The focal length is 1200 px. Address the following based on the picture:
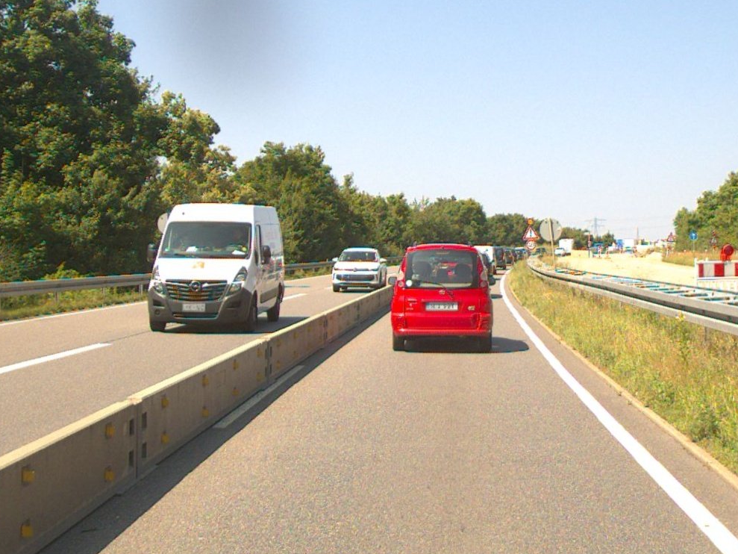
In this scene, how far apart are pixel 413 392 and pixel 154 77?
2011 inches

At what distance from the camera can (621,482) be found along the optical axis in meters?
8.04

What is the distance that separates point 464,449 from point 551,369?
671 centimetres

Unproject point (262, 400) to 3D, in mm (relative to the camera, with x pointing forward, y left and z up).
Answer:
(12762, 1111, -1232)

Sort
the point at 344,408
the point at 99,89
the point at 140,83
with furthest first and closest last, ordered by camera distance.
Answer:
the point at 140,83
the point at 99,89
the point at 344,408

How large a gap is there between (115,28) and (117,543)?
47.9 metres

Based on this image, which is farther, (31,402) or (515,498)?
(31,402)

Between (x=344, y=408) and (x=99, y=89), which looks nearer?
(x=344, y=408)

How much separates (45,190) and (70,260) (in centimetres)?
307

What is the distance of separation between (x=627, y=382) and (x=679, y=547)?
751 cm

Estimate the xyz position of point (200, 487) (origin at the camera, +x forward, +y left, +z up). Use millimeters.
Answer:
(8015, 1100, -1317)

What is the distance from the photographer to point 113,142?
157 ft

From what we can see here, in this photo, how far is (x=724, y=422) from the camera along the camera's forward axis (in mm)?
9585

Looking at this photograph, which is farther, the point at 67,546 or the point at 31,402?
the point at 31,402

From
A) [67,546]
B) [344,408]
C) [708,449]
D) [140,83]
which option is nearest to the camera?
[67,546]

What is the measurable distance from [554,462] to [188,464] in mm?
2678

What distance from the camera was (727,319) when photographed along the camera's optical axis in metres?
13.0

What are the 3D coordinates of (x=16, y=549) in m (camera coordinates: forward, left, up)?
(5.79, 1.65, -1.22)

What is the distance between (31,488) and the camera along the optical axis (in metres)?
5.98

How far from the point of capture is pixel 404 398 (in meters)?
12.9

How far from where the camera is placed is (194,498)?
25.1 ft

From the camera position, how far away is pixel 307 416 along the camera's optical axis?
451 inches

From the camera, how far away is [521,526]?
6840 millimetres
